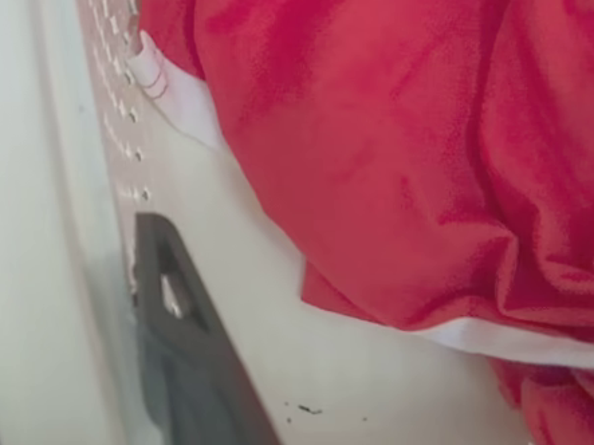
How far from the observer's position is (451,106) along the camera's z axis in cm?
20.2

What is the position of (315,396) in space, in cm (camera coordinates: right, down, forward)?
(0.4, 5.2, 21.4)

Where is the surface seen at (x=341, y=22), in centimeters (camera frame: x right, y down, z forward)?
(1.3, -5.7, 19.2)

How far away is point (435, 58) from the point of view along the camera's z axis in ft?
0.655

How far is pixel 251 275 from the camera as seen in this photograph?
21.0 cm

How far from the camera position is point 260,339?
0.696 ft

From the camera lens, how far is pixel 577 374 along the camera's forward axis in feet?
0.654

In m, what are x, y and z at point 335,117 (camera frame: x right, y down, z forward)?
(0.011, -0.030, 0.194)

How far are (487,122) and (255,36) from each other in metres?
0.068

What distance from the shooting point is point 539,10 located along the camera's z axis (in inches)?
7.53

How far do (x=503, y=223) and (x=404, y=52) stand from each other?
0.180 feet

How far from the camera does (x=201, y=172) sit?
0.204 meters

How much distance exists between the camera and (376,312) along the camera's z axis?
0.659 feet

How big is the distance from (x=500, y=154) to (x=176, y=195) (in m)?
0.091

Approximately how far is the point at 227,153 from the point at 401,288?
0.205ft

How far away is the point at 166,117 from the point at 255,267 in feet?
0.177

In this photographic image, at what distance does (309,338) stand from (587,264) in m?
0.078

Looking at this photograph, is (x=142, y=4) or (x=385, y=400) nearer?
(x=142, y=4)

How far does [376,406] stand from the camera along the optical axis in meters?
0.215
